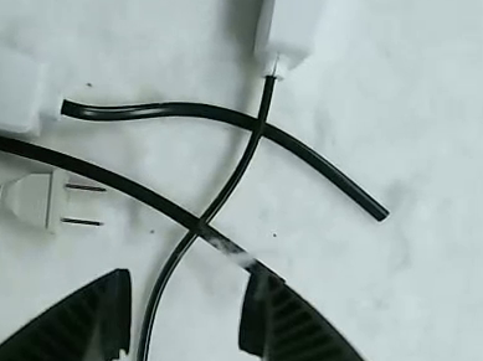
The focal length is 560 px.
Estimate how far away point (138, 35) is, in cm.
21.3
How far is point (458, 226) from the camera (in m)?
0.211
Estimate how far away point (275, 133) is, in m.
0.208
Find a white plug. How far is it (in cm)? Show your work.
Pixel: (36, 199)
Edges: (29, 174), (37, 228)
Apparent size = √((37 − 29)² + (228 − 174)²) = 55 px
Physical size ≈ 2.0 cm
Depth = focal length × physical size ÷ apparent size = 560 × 2.0 ÷ 55 = 20.4 cm
